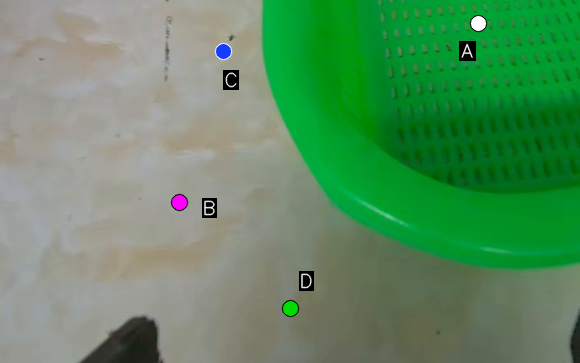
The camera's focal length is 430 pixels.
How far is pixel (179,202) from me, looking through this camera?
Roughly 21.0cm.
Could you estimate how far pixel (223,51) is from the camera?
Maybe 23.7cm.
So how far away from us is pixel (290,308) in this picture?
Depth: 18.7cm.
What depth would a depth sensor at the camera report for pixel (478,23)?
I'd say 21.6cm.
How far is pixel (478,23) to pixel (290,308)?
~16.7cm
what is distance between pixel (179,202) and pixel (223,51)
That's roughly 8.0cm.
